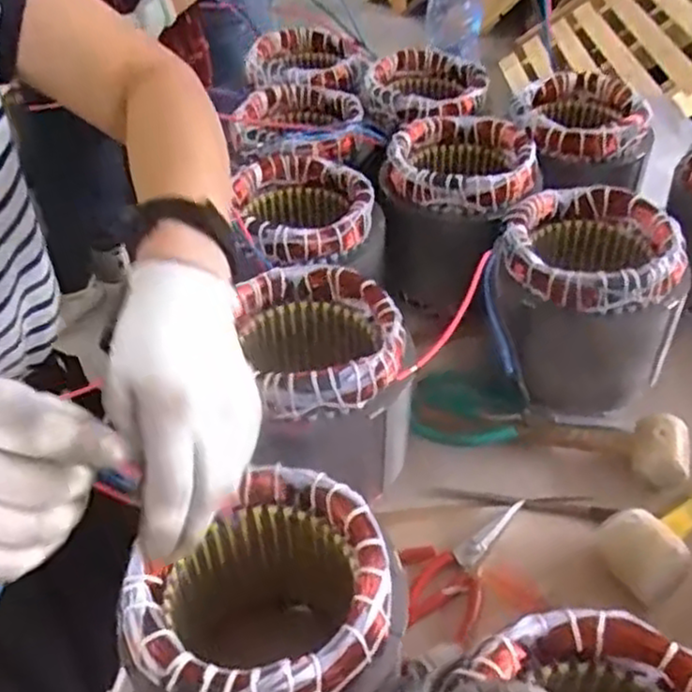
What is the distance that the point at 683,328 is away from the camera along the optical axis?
0.737 m

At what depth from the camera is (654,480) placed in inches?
22.91

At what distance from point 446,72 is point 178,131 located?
0.458 meters

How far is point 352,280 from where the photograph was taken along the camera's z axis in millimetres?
567

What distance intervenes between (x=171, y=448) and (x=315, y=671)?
12.6cm

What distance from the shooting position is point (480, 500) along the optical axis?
0.598m

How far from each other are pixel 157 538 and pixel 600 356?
39.7cm

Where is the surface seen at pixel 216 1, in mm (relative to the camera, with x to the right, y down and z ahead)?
(-210, -557, 1188)

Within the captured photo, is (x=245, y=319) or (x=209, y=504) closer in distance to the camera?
(x=209, y=504)

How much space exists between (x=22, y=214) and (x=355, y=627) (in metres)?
0.364

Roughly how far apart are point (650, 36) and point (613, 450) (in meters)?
2.186

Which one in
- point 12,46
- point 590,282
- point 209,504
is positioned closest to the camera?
point 209,504

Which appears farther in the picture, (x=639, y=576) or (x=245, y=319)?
(x=245, y=319)

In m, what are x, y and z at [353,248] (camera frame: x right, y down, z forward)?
(0.007, -0.083, 0.631)

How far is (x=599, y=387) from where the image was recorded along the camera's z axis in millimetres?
609

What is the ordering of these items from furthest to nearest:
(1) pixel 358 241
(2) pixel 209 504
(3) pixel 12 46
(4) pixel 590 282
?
(1) pixel 358 241 > (4) pixel 590 282 > (3) pixel 12 46 > (2) pixel 209 504

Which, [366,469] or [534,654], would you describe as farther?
[366,469]

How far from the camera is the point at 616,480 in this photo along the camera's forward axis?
605 millimetres

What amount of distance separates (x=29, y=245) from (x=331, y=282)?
0.222m

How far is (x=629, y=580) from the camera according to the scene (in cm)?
50.6

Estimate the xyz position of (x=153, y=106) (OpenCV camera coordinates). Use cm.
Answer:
(-13.3, -16.5, 50.7)

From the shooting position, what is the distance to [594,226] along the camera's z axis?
25.38 inches

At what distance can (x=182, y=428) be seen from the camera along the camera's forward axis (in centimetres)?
33.9
